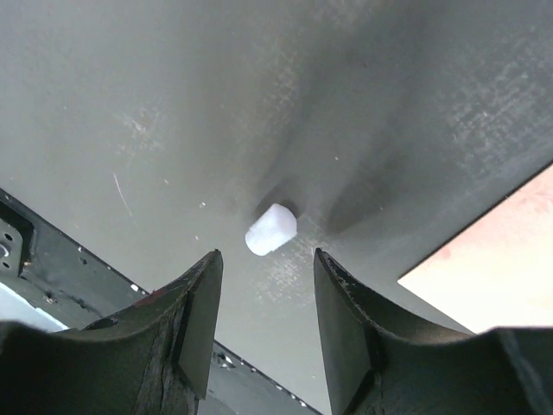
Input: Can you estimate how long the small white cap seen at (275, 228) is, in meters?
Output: roughly 0.025 meters
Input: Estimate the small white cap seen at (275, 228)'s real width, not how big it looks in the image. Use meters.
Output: roughly 0.016 meters
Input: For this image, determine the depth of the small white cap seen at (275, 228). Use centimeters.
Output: roughly 14.6 centimeters
